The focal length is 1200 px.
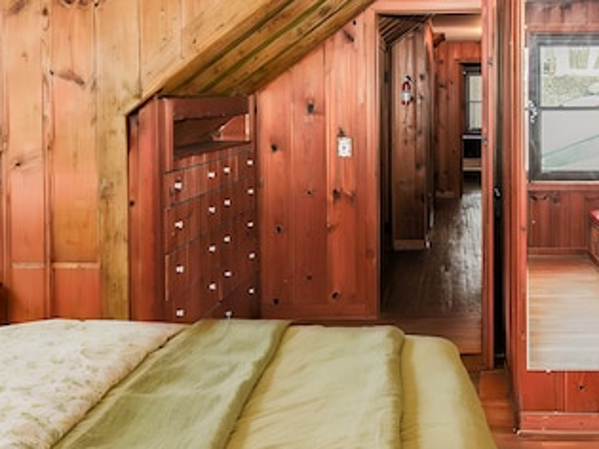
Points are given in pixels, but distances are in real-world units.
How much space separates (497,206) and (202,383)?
333 centimetres

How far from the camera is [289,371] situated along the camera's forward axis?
3349 millimetres

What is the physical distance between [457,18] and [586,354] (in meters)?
6.62

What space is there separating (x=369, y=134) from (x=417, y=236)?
140 inches

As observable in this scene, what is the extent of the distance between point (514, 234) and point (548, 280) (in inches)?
15.2

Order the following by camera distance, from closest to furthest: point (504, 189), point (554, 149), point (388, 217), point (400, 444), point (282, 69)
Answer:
1. point (400, 444)
2. point (554, 149)
3. point (504, 189)
4. point (282, 69)
5. point (388, 217)

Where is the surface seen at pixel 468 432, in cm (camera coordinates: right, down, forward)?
(41, 50, 284)

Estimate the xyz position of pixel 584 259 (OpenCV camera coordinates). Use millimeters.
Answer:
(1142, 141, 4744)

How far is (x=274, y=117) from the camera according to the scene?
714cm

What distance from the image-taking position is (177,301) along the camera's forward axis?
5187mm

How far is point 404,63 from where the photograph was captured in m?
10.6

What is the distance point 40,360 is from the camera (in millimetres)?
3213

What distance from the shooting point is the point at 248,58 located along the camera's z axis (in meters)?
5.79

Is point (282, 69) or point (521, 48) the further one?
point (282, 69)

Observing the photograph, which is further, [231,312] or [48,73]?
[231,312]

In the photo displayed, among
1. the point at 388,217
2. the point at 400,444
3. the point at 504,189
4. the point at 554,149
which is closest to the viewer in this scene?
the point at 400,444

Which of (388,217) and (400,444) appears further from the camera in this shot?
(388,217)

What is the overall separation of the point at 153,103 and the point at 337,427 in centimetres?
241

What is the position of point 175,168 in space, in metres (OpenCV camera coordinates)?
(-0.52, -0.24, 5.10)

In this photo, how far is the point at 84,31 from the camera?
15.8ft

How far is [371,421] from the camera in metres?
2.78

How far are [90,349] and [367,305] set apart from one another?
396 centimetres

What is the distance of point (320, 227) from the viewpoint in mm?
7172
